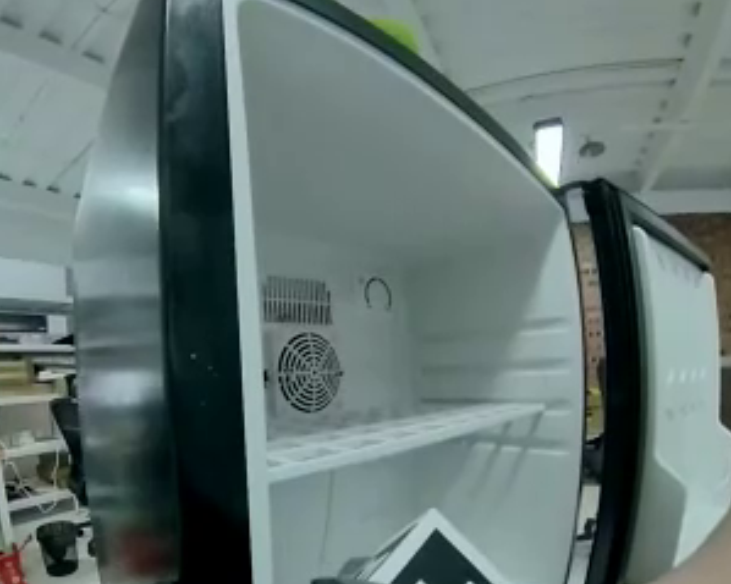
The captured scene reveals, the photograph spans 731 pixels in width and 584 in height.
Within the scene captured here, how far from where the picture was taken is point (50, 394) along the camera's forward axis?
2130 mm

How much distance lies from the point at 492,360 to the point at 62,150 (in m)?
3.239

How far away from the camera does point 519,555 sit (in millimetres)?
354

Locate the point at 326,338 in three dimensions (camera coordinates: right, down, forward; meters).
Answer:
(-0.040, 0.048, 0.395)

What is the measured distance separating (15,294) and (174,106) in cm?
338.7

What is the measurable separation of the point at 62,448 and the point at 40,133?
2.546 m

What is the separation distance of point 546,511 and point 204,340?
414mm

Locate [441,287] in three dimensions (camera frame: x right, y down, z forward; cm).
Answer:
(9.2, -0.7, 47.9)

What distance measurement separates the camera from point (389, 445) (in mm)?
193

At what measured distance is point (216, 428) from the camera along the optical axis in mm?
83

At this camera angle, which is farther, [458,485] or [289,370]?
[458,485]

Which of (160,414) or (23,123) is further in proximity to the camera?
(23,123)

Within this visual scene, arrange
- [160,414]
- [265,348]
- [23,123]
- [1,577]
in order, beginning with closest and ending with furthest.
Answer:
[160,414] → [265,348] → [1,577] → [23,123]

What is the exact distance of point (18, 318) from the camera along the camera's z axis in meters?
2.238

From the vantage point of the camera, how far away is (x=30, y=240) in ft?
8.727

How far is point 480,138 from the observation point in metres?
0.264

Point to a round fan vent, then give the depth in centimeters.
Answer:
[304,370], 35.4 centimeters

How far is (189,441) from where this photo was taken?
8.2 cm
